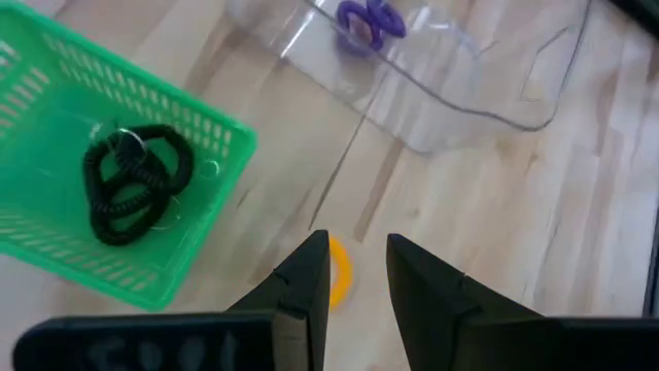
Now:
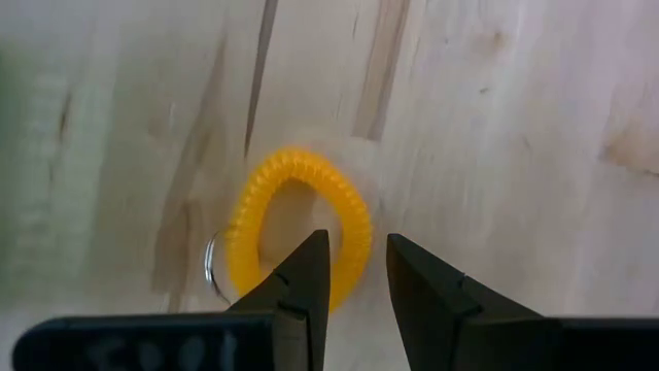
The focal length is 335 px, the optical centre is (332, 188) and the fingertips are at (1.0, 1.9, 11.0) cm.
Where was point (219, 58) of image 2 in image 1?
[307, 194]
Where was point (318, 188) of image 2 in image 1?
[336, 256]
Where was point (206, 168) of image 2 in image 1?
[290, 234]
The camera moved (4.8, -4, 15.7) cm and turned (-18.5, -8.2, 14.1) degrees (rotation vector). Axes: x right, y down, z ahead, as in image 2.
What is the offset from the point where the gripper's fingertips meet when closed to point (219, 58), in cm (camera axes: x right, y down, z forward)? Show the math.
Match in image 1: (307, 194)
Lens distortion: small
Corrected for the turn = (307, 194) rotated by (18.5, 8.2, -14.1) degrees = (343, 84)
Shift in x = 343 - 219 = 124 px
Pixels from centre = 343 - 332 = 11 px
Depth = (focal length × move right - pixels from centre × move ahead) / shift = (335 × 4.8 - 11 × 15.7) / 124 = (1608 - 172.7) / 124 = 1435.3 / 124 = 11.6 cm
Right of the camera = (x - centre x) × depth / focal length = (219 - 332) × 11.6 / 335 = -3.9 cm
Down from the camera = (y - centre y) × depth / focal length = (58 - 188) × 11.6 / 335 = -4.5 cm
From the fingertips = (right, down, depth) - fingertips = (-3.9, -4.5, 11.6) - (1.0, 1.9, 11.0) = (-4.9, -6.4, 0.6) cm
Between the fingers? no
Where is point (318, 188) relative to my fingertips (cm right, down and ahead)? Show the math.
Match in image 1: (336, 256)
Lens distortion: small
Corrected for the turn = (336, 256) rotated by (18.5, 8.2, -14.1) degrees = (387, 139)
Shift in x = 387 - 318 = 69 px
Pixels from centre = 387 - 332 = 55 px
Depth = (focal length × move right - pixels from centre × move ahead) / shift = (335 × 4.8 - 55 × 15.7) / 69 = (1608 - 863.5) / 69 = 744.5 / 69 = 10.8 cm
Right of the camera = (x - centre x) × depth / focal length = (318 - 332) × 10.8 / 335 = -0.5 cm
Down from the camera = (y - centre y) × depth / focal length = (188 - 188) × 10.8 / 335 = 0.0 cm
From the fingertips = (right, down, depth) - fingertips = (-0.5, 0.0, 10.8) - (1.0, 1.9, 11.0) = (-1.5, -1.9, -0.2) cm
Between the fingers? no
